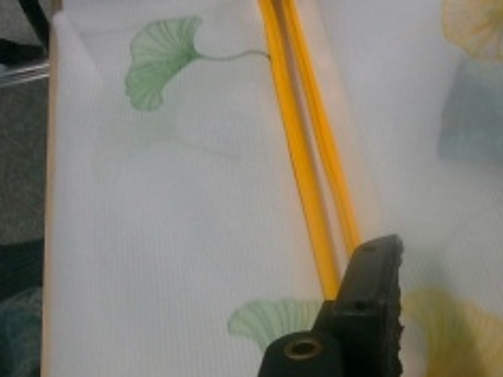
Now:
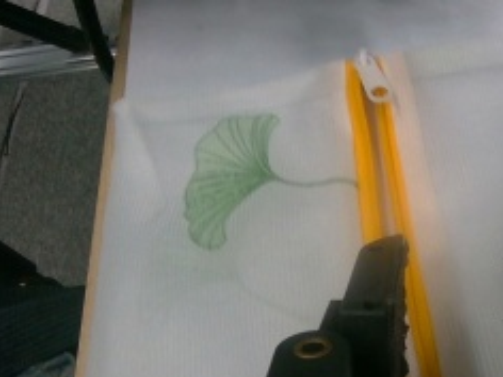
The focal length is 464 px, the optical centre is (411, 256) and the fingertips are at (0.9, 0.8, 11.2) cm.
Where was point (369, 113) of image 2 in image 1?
[275, 4]
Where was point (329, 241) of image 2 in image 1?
[250, 97]
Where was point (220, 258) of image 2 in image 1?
[160, 117]
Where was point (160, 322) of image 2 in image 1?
[114, 172]
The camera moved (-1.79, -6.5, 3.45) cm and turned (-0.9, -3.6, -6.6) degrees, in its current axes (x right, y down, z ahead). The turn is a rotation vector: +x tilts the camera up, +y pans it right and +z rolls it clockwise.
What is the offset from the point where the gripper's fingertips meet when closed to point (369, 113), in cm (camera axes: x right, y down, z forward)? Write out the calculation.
Same point in image 1: (275, 4)
Lens distortion: small
Corrected for the turn = (275, 4) rotated by (0.9, 3.6, 6.6) degrees = (335, -14)
Shift in y = -14 − 113 = -127 px
Pixels from centre = -14 − 256 = -270 px
Depth = (focal length × move down − pixels from centre × move ahead) ÷ shift = (464 × (-6.5) − (-270) × 3.45) ÷ (-127) = (-3016 − (-931.5)) ÷ (-127) = -2084.5 ÷ (-127) = 16.4 cm
Right of the camera = (x − centre x) × depth ÷ focal length = (369 − 411) × 16.4 ÷ 464 = -1.5 cm
Down from the camera = (y − centre y) × depth ÷ focal length = (113 − 256) × 16.4 ÷ 464 = -5.1 cm
From the fingertips = (right, down, depth) − fingertips = (-1.5, -5.1, 16.4) − (0.9, 0.8, 11.2) = (-2.4, -5.9, 5.2) cm
Between the fingers? no
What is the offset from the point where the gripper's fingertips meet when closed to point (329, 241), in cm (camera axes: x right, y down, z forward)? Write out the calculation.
Same point in image 1: (250, 97)
Lens distortion: small
Corrected for the turn = (250, 97) rotated by (0.9, 3.6, 6.6) degrees = (300, 76)
Shift in y = 76 − 241 = -165 px
Pixels from centre = 76 − 256 = -180 px
Depth = (focal length × move down − pixels from centre × move ahead) ÷ shift = (464 × (-6.5) − (-180) × 3.45) ÷ (-165) = (-3016 − (-621)) ÷ (-165) = -2395 ÷ (-165) = 14.5 cm
Right of the camera = (x − centre x) × depth ÷ focal length = (329 − 411) × 14.5 ÷ 464 = -2.6 cm
Down from the camera = (y − centre y) × depth ÷ focal length = (241 − 256) × 14.5 ÷ 464 = -0.5 cm
From the fingertips = (right, down, depth) − fingertips = (-2.6, -0.5, 14.5) − (0.9, 0.8, 11.2) = (-3.5, -1.3, 3.3) cm
Between the fingers? no
